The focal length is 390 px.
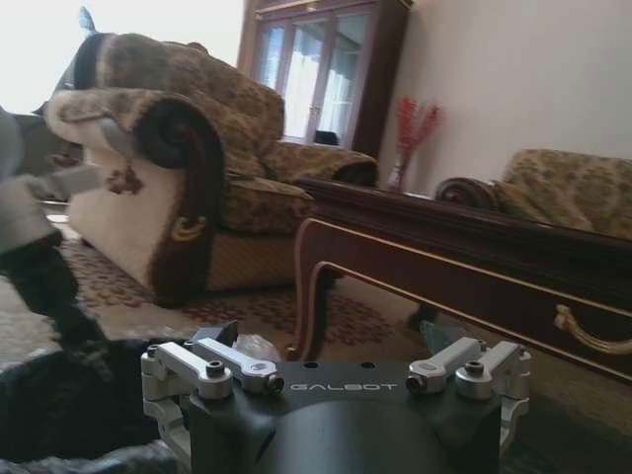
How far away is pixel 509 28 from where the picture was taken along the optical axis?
8.682 ft

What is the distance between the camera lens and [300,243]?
3.331 feet

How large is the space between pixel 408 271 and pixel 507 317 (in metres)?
0.205

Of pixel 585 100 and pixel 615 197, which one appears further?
pixel 585 100

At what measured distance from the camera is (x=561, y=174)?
2159 mm

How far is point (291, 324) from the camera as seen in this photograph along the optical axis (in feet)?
4.402

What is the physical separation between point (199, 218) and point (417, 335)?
894 millimetres

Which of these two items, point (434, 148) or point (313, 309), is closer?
point (313, 309)

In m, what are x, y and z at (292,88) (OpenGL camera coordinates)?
(-0.171, 1.403, -3.580)

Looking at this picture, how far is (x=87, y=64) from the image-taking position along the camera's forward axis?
65.11 inches

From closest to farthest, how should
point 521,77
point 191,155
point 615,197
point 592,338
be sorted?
1. point 592,338
2. point 191,155
3. point 615,197
4. point 521,77

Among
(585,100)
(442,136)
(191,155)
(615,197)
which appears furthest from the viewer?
(442,136)

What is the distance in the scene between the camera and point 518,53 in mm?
2601

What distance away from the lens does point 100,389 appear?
38.3 centimetres

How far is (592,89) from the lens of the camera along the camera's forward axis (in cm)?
232.6

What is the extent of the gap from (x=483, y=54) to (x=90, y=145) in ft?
8.690

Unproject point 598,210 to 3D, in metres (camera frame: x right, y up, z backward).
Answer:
(1.511, 0.151, -2.011)

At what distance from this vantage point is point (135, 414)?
39.0cm

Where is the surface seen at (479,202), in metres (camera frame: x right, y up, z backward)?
(0.804, 0.175, -1.842)

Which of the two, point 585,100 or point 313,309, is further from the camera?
point 585,100

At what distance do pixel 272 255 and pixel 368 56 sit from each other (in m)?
2.106

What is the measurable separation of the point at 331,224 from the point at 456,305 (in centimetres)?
34.7

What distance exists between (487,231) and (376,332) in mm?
831
